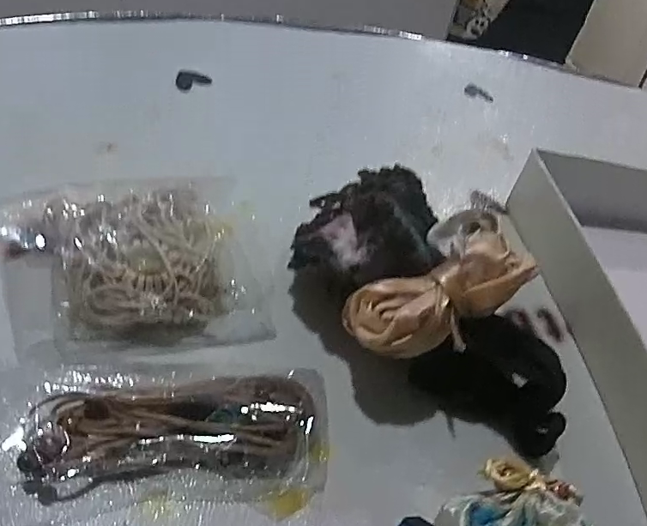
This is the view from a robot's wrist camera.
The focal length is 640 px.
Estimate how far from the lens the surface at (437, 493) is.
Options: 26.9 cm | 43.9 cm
26.9 cm
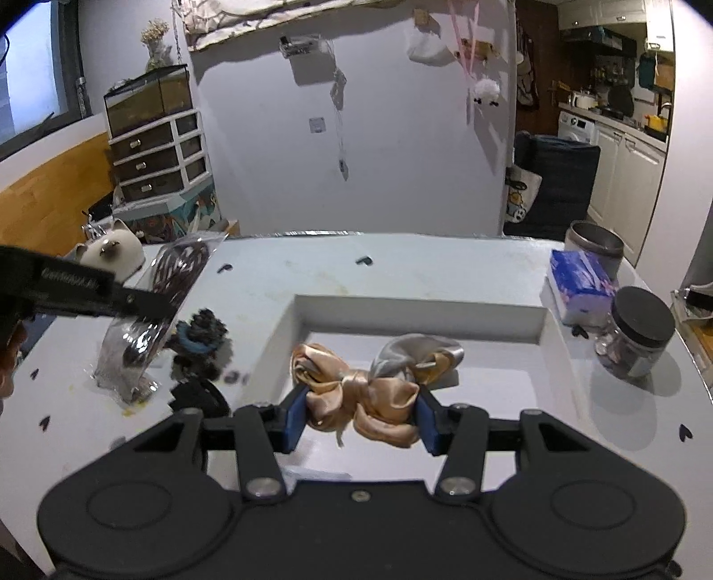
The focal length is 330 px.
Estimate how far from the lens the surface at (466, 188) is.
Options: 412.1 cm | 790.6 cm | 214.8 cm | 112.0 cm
112.0 cm
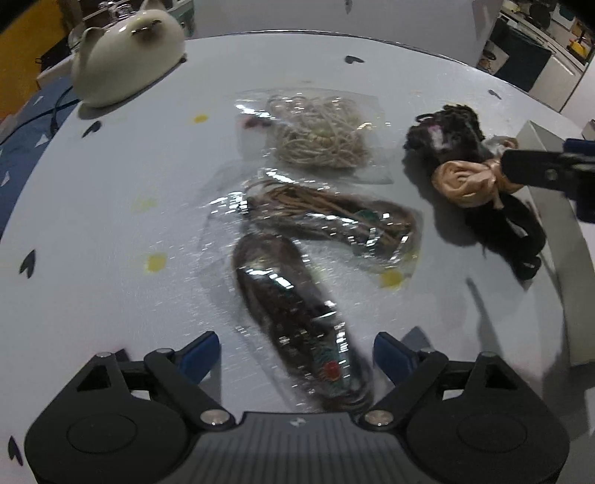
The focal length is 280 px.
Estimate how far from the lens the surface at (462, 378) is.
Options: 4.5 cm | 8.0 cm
8.0 cm
